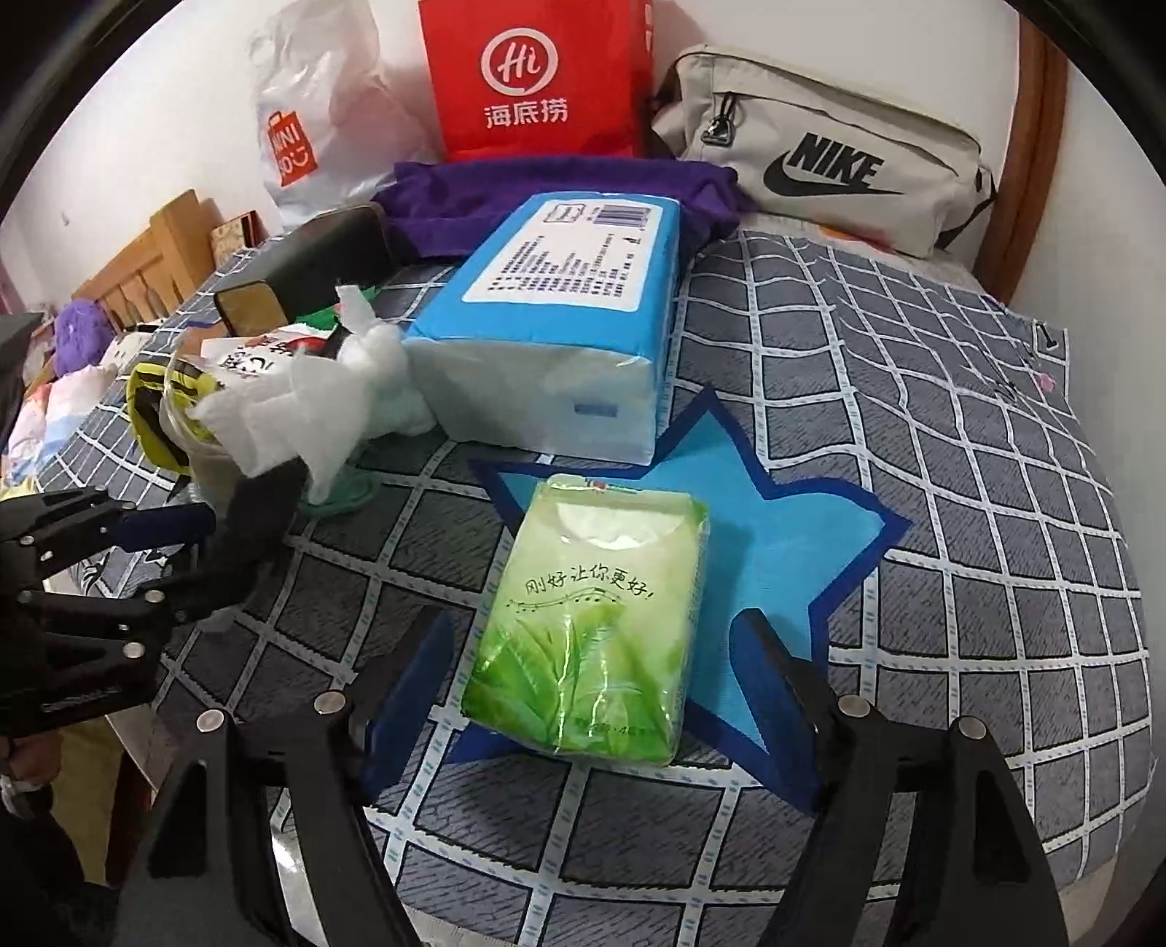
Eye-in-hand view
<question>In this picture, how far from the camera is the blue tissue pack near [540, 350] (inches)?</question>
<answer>5.3</answer>
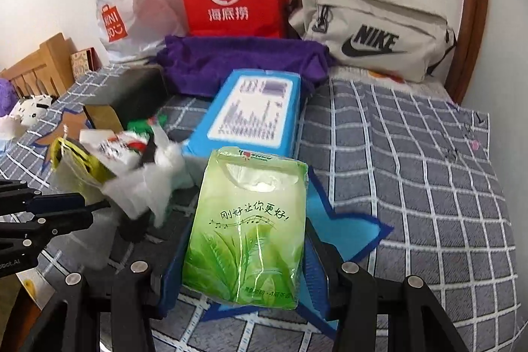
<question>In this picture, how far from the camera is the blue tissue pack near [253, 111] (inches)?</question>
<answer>8.6</answer>
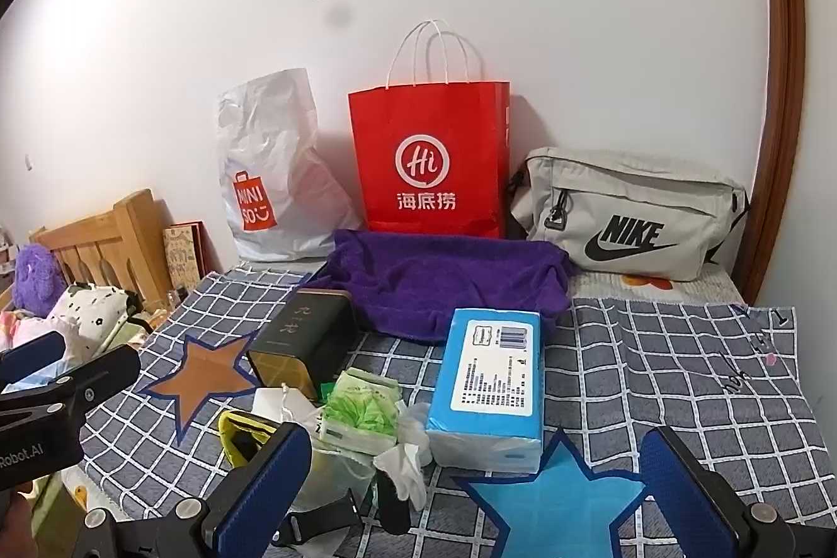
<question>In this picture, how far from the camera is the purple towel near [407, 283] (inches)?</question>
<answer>21.7</answer>
